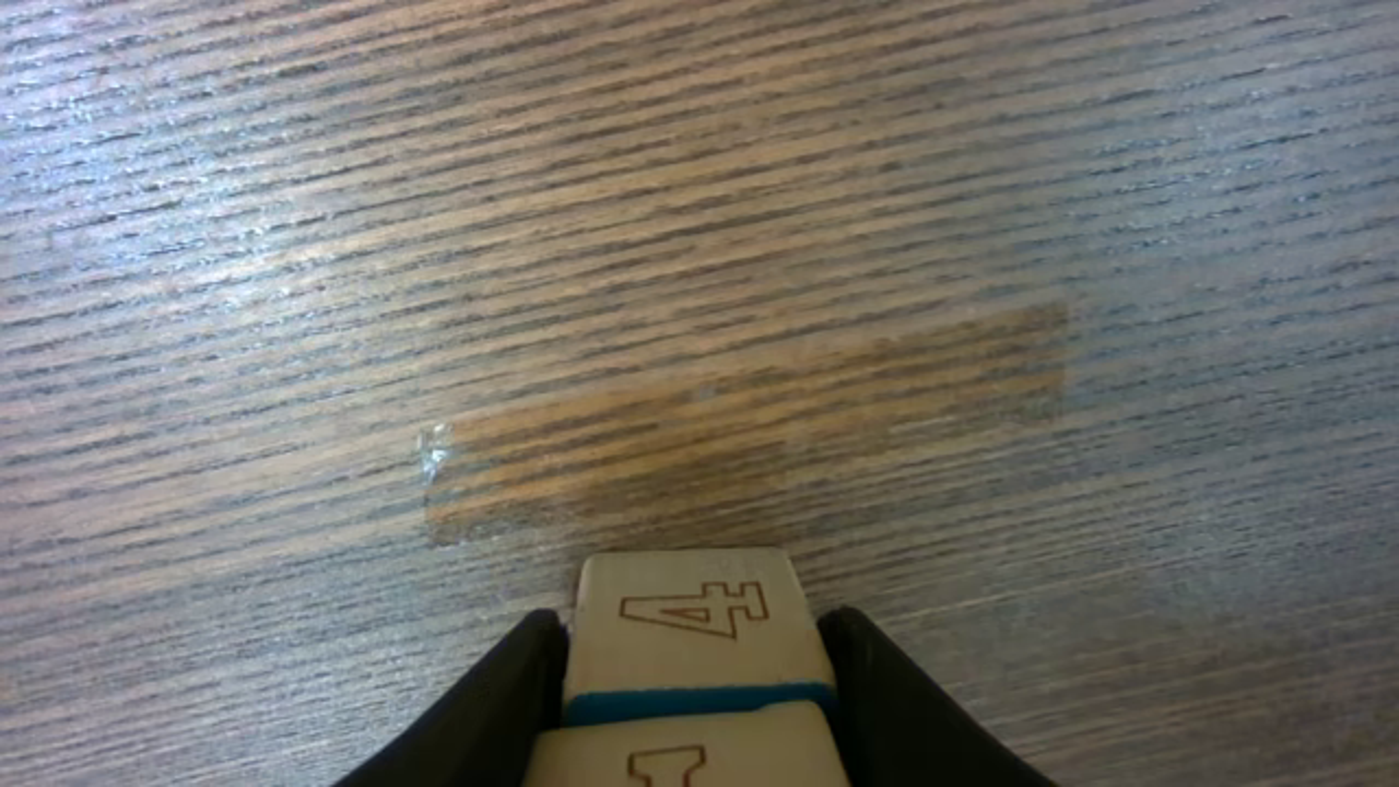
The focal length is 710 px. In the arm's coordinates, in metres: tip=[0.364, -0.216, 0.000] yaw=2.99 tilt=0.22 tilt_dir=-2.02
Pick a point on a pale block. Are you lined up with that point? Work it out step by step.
Pale block: at (766, 746)
Where the gripper would land: (691, 601)
Gap right in the picture ~ 0.005 m
Gap up in the picture ~ 0.006 m, ignoring height (the point only appears below the landing spot because of the viewpoint)
Picture right, in the arm's axes = (cos(yaw), sin(yaw)) = (cos(2.99), sin(2.99)) = (-0.989, 0.151)
Picture up, in the arm's axes = (-sin(yaw), cos(yaw)) = (-0.151, -0.989)
Move = gap right * picture right + gap up * picture up = 0.005 * (-0.989, 0.151) + 0.006 * (-0.151, -0.989) = (-0.006, -0.005) m
Target = tip + move = (0.364, -0.216) + (-0.006, -0.005) = (0.358, -0.221) m
Distance to move = sqrt((-0.006)**2 + (-0.005)**2) = 0.008 m
Lined up (within 0.02 m)? 0.008 < 0.02, so yes
